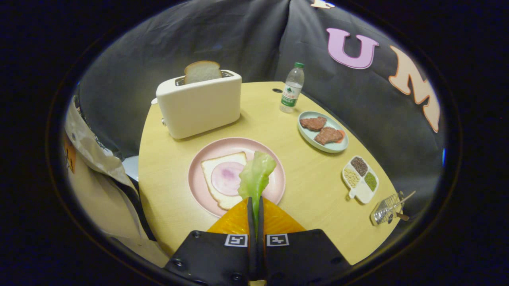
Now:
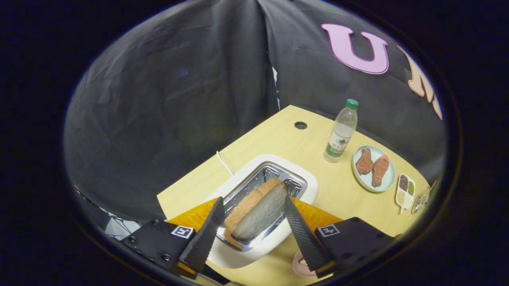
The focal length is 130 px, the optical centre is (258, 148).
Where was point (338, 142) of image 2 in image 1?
[286, 90]
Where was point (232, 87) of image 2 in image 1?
[242, 57]
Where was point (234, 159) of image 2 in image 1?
hidden
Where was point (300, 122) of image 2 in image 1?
[278, 89]
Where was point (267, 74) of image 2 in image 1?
[273, 56]
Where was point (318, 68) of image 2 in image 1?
[311, 57]
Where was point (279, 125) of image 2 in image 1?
[260, 86]
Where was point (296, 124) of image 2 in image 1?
[274, 89]
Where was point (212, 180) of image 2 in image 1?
hidden
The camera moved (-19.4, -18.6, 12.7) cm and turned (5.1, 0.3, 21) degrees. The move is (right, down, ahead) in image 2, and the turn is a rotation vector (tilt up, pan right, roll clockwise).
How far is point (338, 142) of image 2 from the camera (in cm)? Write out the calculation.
In image 1: (286, 90)
Lens distortion: too large to triangulate
Estimated depth: about 29.9 cm
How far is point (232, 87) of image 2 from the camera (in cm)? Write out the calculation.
In image 1: (242, 57)
Lens distortion: too large to triangulate
Estimated depth: about 52.8 cm
